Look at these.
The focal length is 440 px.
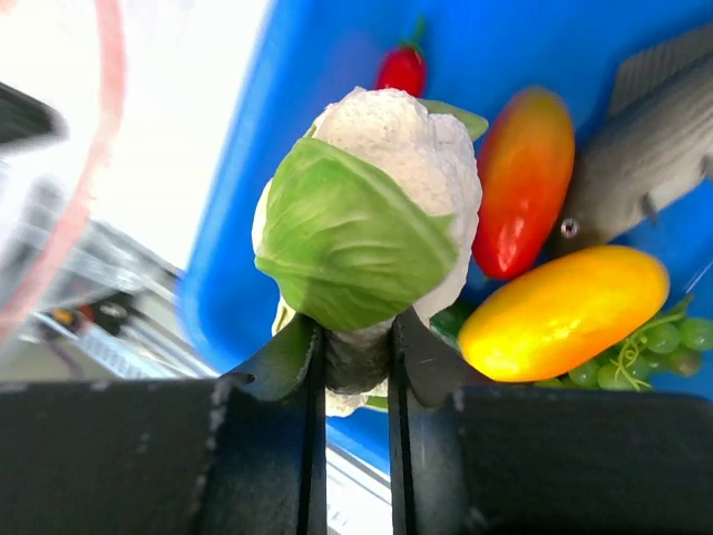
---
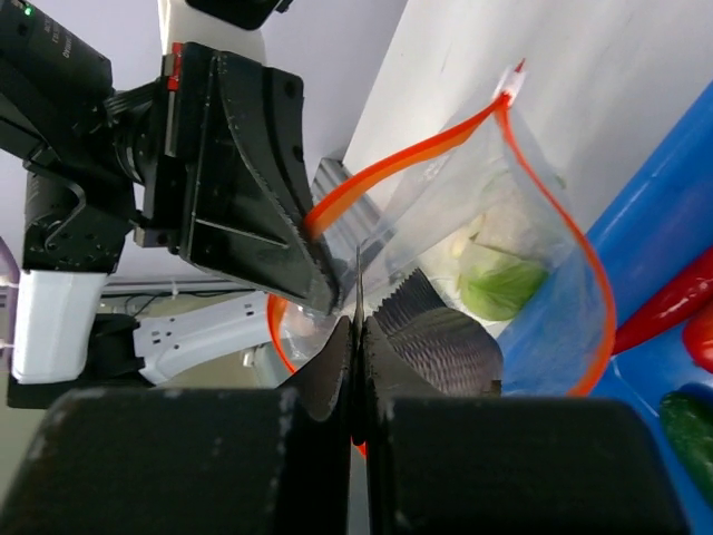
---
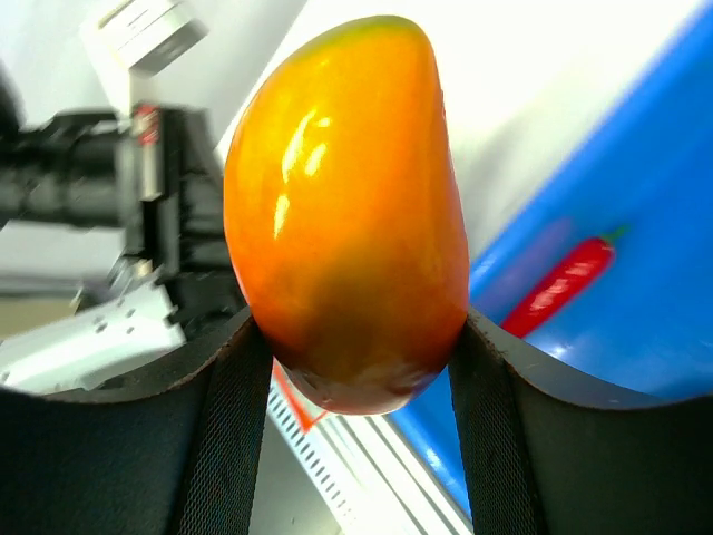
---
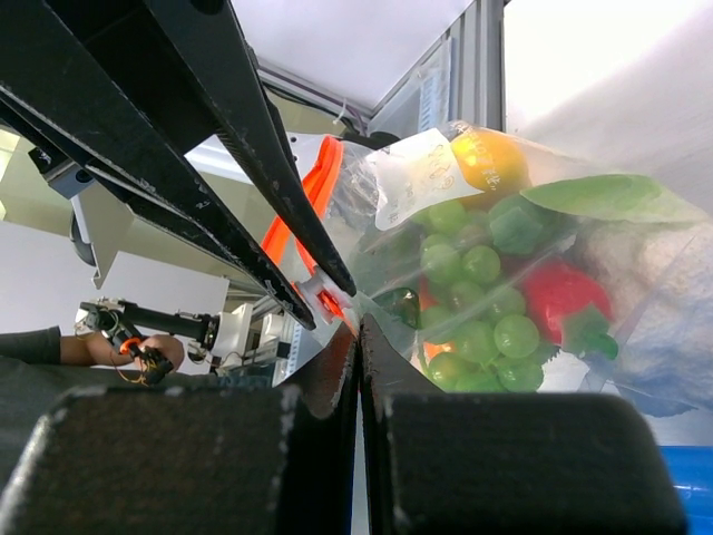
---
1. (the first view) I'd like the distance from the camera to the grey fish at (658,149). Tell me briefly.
Estimated at 0.233 metres.
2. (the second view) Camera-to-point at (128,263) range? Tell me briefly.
Its depth is about 0.742 metres.
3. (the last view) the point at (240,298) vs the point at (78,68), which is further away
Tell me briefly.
The point at (240,298) is the farther one.
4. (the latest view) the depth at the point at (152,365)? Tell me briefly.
Around 0.912 metres.
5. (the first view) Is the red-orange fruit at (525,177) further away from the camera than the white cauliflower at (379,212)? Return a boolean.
True
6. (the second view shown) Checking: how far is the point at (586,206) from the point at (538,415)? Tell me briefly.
It's about 0.411 metres.
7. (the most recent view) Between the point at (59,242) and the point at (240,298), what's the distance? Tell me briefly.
It's about 0.799 metres.
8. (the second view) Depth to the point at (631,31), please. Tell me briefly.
0.347 metres, roughly.
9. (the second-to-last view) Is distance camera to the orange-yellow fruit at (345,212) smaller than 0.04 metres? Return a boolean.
False
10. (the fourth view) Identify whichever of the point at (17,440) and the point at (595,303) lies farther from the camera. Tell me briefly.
My answer is the point at (17,440).
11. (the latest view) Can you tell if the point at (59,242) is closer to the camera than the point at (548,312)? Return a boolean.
False
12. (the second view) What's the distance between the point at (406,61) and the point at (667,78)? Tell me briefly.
I get 0.330 metres.
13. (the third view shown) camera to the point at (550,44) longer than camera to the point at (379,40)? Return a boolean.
True
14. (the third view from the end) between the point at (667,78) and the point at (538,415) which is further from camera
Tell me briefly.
The point at (667,78), it's more distant.
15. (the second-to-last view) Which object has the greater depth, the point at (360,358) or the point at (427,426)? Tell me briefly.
the point at (427,426)
